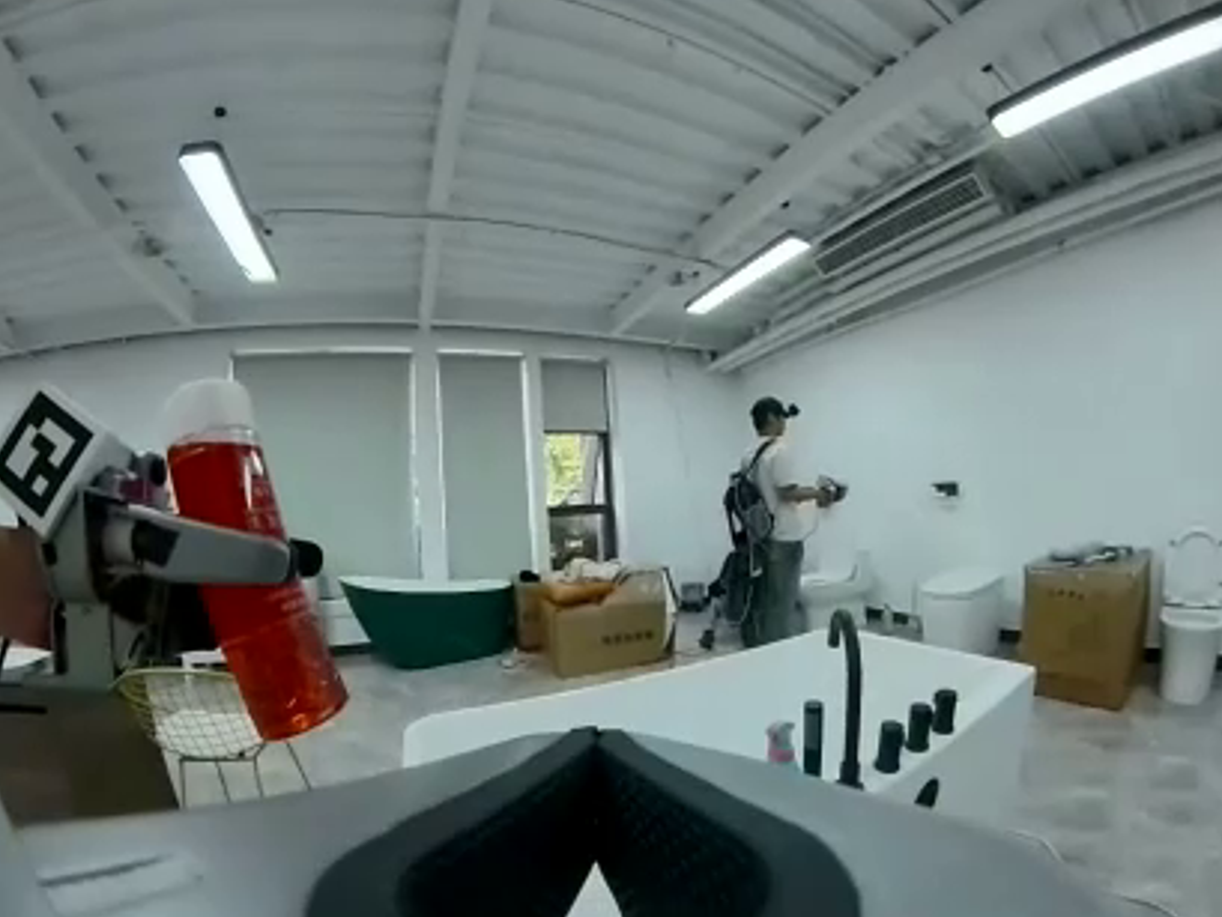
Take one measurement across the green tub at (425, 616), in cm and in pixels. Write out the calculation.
Physical span ≈ 104.6 cm
Edge pixels: (360, 622), (512, 622)
Span in pixels = 512 - 360 = 152 px
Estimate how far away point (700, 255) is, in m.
2.533
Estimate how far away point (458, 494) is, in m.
3.591
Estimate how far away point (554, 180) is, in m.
2.014
